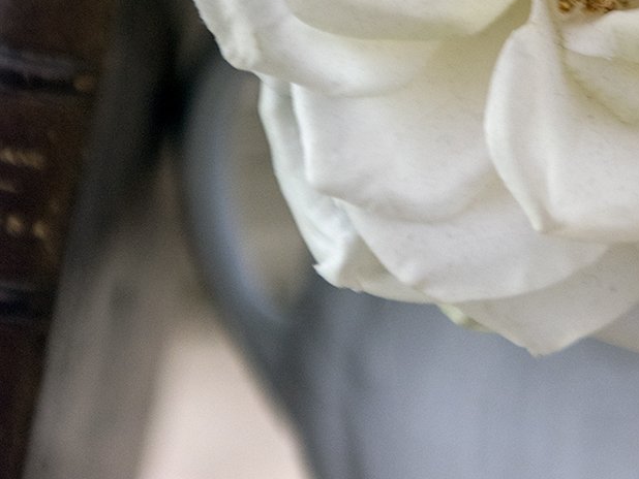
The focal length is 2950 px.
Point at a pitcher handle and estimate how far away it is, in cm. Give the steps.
Position in the image: (222, 221)
Endpoints: (201, 65), (282, 402)
Apparent span = √((282 - 201)² + (402 - 65)²) = 347 px
Real span ≈ 5.3 cm
Distance = focal length · real span / apparent span = 2950 · 5.3 / 347 = 45.1 cm
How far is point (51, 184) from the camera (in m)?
0.41
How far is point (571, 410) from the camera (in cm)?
41.6
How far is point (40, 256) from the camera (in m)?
0.41
